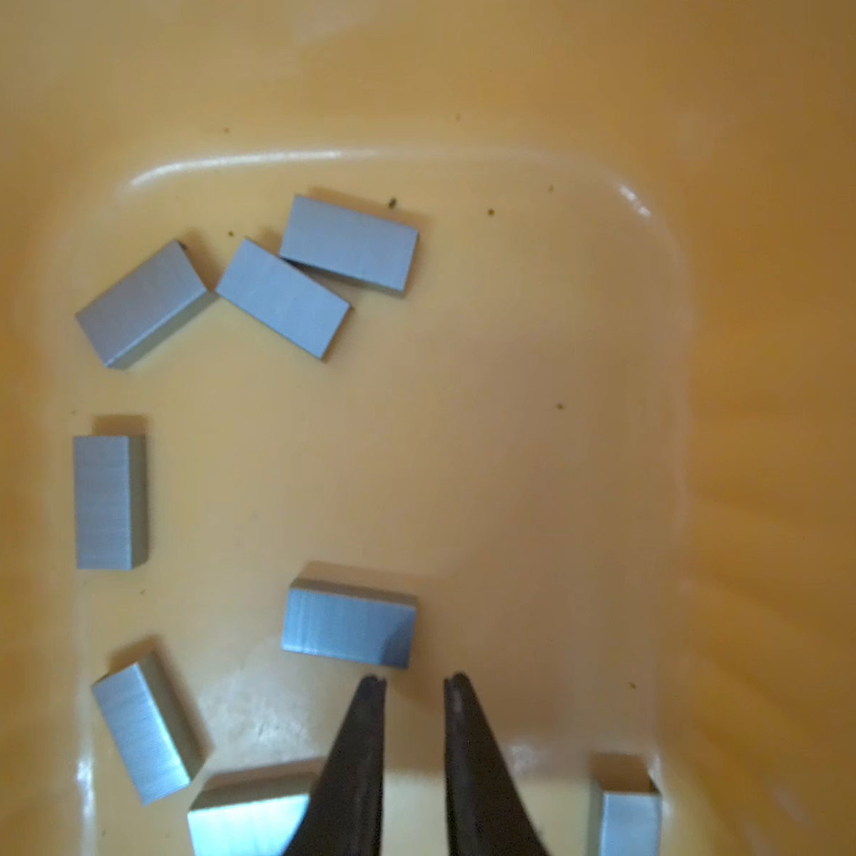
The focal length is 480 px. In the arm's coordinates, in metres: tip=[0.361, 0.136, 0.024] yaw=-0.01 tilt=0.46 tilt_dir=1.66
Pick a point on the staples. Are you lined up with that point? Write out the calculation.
Staples: pixel (349, 626)
Spot straight below the gripper: (408, 674)
Gap right in the image ≈ -0.012 m
Gap up in the image ≈ 0.012 m
Image right, in the arm's axes = (cos(yaw), sin(yaw)) = (cos(-0.01), sin(-0.01)) = (1.000, -0.010)
Image up, in the arm's axes = (-sin(yaw), cos(yaw)) = (0.010, 1.000)
Move = gap right × image right + gap up × image up = -0.012 × (1.000, -0.010) + 0.012 × (0.010, 1.000) = (-0.012, 0.012) m
New position = tip + move = (0.361, 0.136) + (-0.012, 0.012) = (0.349, 0.148) m
Length of the move = √((-0.012)² + 0.012²) = 0.017 m
Lined up (within 0.02 m)? 0.017 < 0.02, so yes
